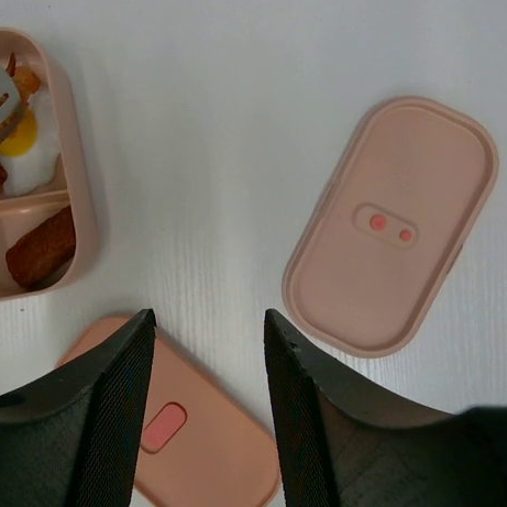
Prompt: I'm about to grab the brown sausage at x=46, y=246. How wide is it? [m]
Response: About 0.034 m across.

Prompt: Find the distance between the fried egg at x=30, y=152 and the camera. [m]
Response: 0.330 m or so.

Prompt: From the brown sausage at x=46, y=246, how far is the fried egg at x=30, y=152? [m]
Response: Looks like 0.077 m.

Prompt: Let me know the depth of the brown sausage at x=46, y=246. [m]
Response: Roughly 0.316 m from the viewpoint.

